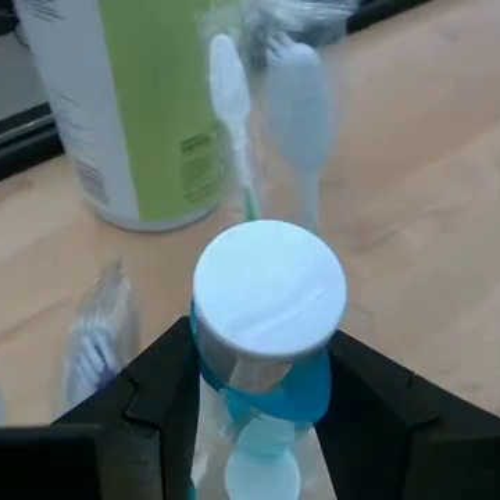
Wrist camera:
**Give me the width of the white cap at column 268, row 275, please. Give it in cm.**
2.6 centimeters

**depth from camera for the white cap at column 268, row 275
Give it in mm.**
77 millimeters

